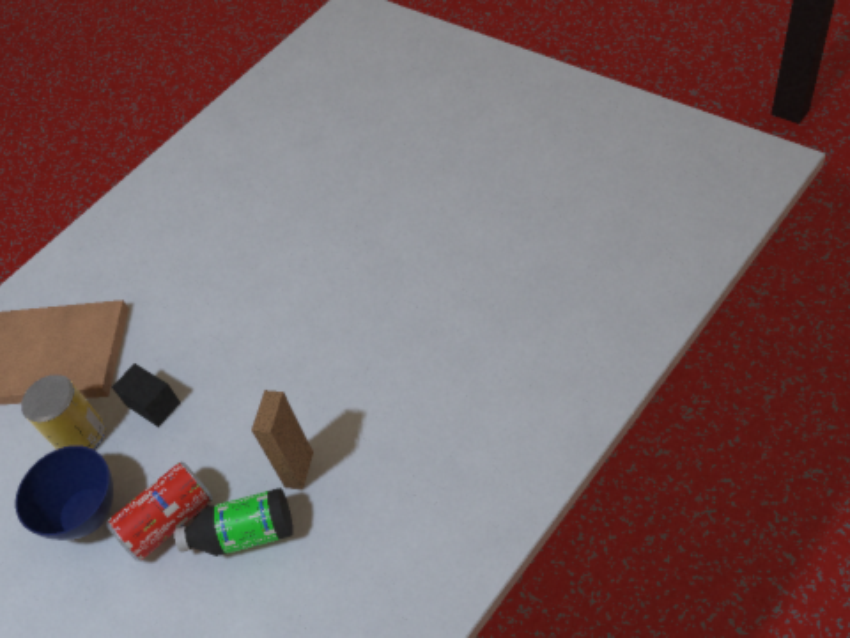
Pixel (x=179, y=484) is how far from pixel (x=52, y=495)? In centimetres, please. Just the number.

20.5

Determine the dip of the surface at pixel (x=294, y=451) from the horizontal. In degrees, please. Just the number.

90

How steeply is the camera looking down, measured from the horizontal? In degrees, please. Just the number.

53

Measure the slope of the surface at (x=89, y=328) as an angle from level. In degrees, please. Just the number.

0

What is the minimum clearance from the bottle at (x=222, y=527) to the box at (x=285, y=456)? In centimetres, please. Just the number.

1.7

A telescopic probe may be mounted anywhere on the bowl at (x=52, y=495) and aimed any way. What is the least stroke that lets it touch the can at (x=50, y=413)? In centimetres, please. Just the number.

2.2

